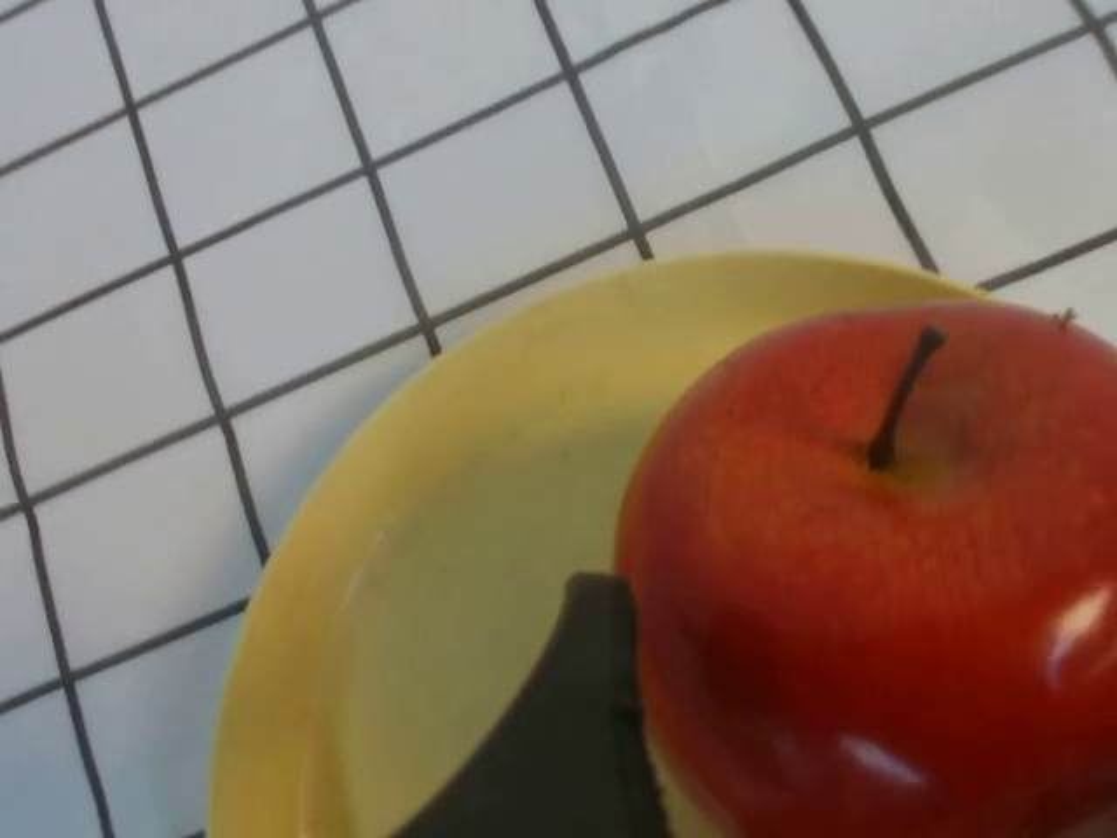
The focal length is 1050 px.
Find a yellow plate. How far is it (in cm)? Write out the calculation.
Pixel: (405, 610)
Edge pixels: (213, 780), (783, 253)
Span in pixels = √((783 - 213)² + (780 - 253)²) = 776 px
Actual span ≈ 14.9 cm
Distance from the camera = focal length · actual span / span in pixels = 1050 · 14.9 / 776 = 20.2 cm
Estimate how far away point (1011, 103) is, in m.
0.219
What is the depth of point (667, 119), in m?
0.237
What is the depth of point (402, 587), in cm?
22.2
